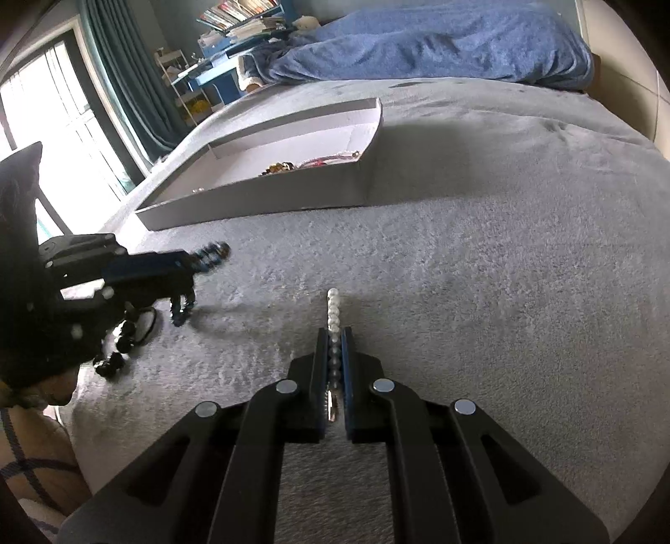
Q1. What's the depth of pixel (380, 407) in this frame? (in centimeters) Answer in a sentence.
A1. From where the picture was taken, pixel (380, 407) is about 7.2 centimeters away.

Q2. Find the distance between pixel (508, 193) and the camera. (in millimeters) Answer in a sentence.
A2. Relative to the camera, pixel (508, 193) sits at a depth of 154 millimeters.

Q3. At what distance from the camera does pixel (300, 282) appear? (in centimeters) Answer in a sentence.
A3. The z-distance from the camera to pixel (300, 282) is 15.1 centimeters.

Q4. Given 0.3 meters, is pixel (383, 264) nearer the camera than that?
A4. yes

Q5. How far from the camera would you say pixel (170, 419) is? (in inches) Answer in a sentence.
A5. Pixel (170, 419) has a depth from the camera of 4.2 inches.

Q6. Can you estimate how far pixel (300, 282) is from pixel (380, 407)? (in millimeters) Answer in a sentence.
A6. Measured in 3D, the distance from pixel (380, 407) to pixel (300, 282) is 94 millimeters.

